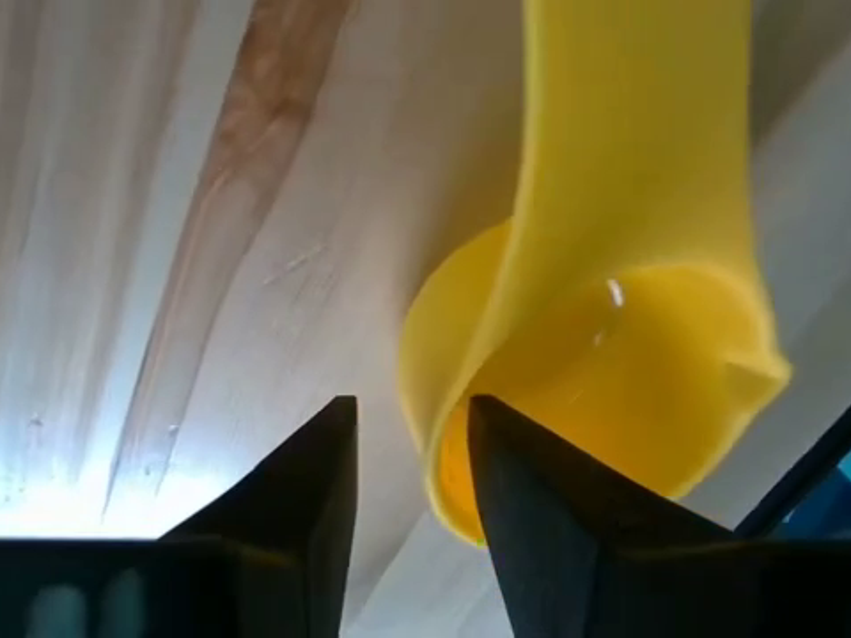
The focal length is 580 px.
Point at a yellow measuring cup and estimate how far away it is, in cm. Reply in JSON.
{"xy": [594, 374], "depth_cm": 14.1}
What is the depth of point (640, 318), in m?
0.137
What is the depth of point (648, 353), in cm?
13.8
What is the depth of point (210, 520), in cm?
6.1
